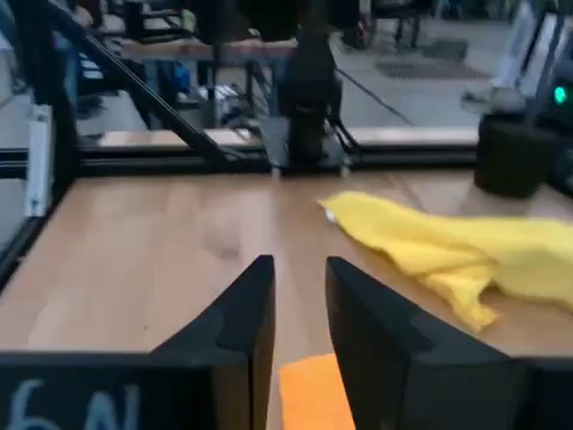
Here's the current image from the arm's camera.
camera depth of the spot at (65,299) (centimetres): 35.0
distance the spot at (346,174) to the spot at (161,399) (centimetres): 59.5
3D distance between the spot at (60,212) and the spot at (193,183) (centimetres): 18.1
